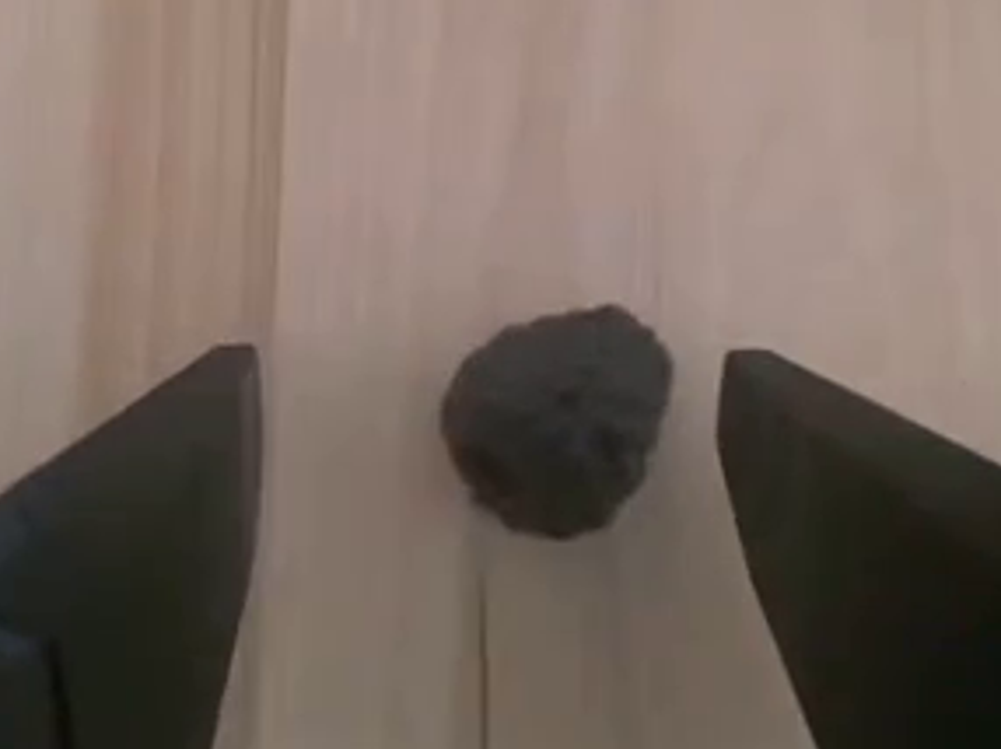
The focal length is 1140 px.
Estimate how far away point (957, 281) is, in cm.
13.6
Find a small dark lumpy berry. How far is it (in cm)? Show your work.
Position in the image: (558, 397)
Opposite edges: (486, 504), (635, 318)
Apparent span = √((635 − 486)² + (504 − 318)²) = 238 px
True span ≈ 2.6 cm
Distance = focal length × true span ÷ apparent span = 1140 × 2.6 ÷ 238 = 12.5 cm
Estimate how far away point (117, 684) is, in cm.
6.2
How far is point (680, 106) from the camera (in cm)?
14.2
